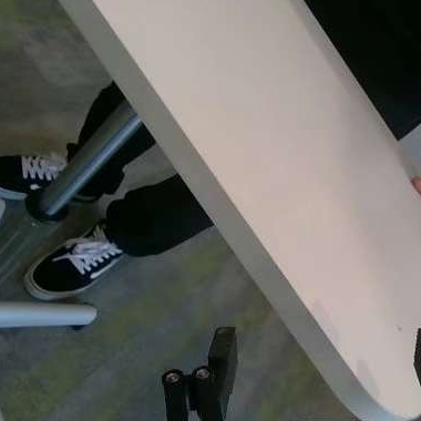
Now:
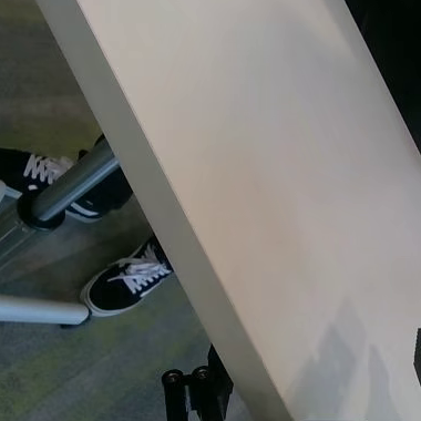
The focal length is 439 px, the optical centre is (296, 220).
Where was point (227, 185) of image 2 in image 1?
[209, 114]
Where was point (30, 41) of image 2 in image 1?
[7, 66]
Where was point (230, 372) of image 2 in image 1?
[227, 239]
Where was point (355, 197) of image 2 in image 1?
[314, 136]
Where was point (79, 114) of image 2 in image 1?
[63, 130]
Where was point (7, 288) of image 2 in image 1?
[17, 298]
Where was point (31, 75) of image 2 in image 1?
[13, 98]
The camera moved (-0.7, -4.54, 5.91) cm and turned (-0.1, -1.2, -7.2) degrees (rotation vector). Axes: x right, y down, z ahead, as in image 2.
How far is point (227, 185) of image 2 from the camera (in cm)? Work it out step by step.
Same point in image 1: (209, 114)
Lens distortion: small
Without the rotation = (209, 114) rotated by (0.1, 1.2, 7.2) degrees = (232, 104)
Parallax in y = 104 - 185 = -81 px
Pixels from centre = 104 - 220 = -116 px
Depth = (focal length × move down - pixels from centre × move ahead) / parallax = (439 × (-4.54) - (-116) × 5.91) / (-81) = (-1993.06 - (-685.56)) / (-81) = -1307.5 / (-81) = 16.1 cm
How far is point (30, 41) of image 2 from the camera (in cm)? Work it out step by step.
Same point in image 1: (7, 66)
Lens distortion: too large to triangulate
Depth ≈ 109.2 cm
